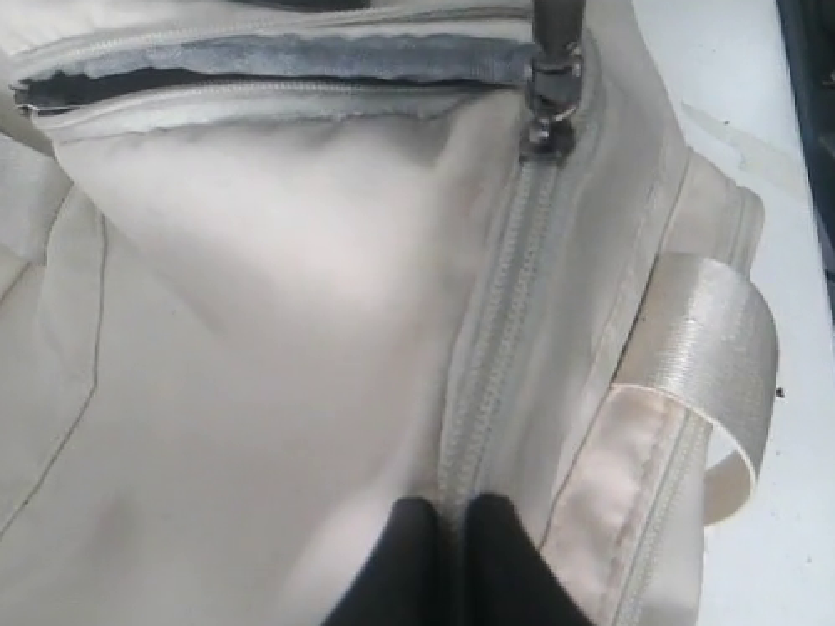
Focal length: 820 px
> Sighting down the gripper, is the bag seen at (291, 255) within 2 centimeters of that line? Reply YES or NO.
NO
